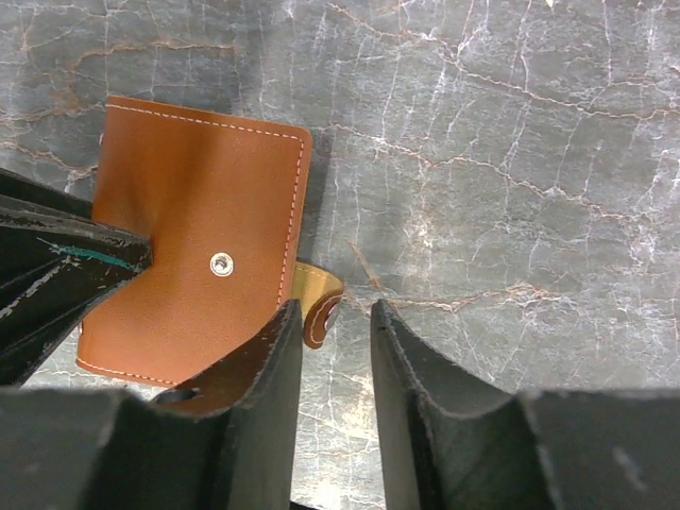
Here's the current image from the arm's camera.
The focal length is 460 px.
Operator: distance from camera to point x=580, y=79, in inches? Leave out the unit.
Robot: 6.5
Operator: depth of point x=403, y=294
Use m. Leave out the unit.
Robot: 0.183
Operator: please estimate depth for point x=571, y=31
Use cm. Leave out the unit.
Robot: 16.3
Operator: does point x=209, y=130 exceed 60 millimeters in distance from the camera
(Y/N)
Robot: Y.
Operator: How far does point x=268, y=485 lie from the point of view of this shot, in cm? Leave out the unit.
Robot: 7.4
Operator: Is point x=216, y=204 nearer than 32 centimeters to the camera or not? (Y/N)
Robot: Y.
